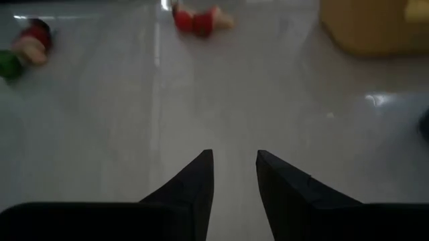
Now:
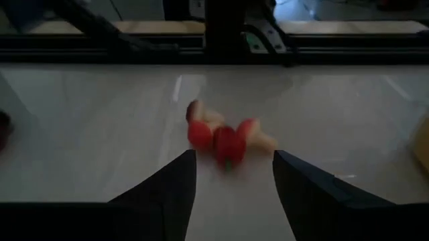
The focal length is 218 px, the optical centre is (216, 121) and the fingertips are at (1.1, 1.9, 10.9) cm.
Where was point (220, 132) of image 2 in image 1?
[196, 16]
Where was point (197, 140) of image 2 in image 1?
[182, 24]
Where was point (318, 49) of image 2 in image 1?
out of view
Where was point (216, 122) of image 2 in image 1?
[193, 12]
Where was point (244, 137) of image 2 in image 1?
[212, 17]
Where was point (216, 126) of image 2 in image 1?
[193, 13]
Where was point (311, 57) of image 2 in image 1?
out of view
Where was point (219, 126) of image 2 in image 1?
[195, 13]
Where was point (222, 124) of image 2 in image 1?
[196, 13]
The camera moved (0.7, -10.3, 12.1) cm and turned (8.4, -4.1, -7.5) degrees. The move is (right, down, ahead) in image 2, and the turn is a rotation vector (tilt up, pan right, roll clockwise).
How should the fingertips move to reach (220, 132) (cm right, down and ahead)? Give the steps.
Same point in image 1: (196, 16)
Lens distortion: small
Corrected for the turn = (196, 16) rotated by (-8.4, 4.1, 7.5) degrees = (223, 53)
Shift in y = 53 - 132 = -79 px
Pixels from centre = 53 - 121 = -68 px
Depth = (focal length * move down - pixels from centre * move ahead) / shift = (218 * (-10.3) - (-68) * 12.1) / (-79) = (-2245.4 - (-822.8)) / (-79) = -1422.6 / (-79) = 18.0 cm
Right of the camera = (x - centre x) * depth / focal length = (220 - 216) * 18.0 / 218 = 0.3 cm
Down from the camera = (y - centre y) * depth / focal length = (132 - 121) * 18.0 / 218 = 0.9 cm
Offset = (right, down, depth) - fingertips = (0.3, 0.9, 18.0) - (1.1, 1.9, 10.9) = (-0.8, -1.0, 7.1) cm
Would closing now pinch that exact spot? no
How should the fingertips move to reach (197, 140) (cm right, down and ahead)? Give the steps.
Same point in image 1: (182, 24)
Lens distortion: small
Corrected for the turn = (182, 24) rotated by (-8.4, 4.1, 7.5) degrees = (209, 58)
Shift in y = 58 - 140 = -82 px
Pixels from centre = 58 - 121 = -63 px
Depth = (focal length * move down - pixels from centre * move ahead) / shift = (218 * (-10.3) - (-63) * 12.1) / (-82) = (-2245.4 - (-762.3)) / (-82) = -1483.1 / (-82) = 18.1 cm
Right of the camera = (x - centre x) * depth / focal length = (197 - 216) * 18.1 / 218 = -1.6 cm
Down from the camera = (y - centre y) * depth / focal length = (140 - 121) * 18.1 / 218 = 1.6 cm
Offset = (right, down, depth) - fingertips = (-1.6, 1.6, 18.1) - (1.1, 1.9, 10.9) = (-2.7, -0.3, 7.2) cm
Would closing now pinch that exact spot? no
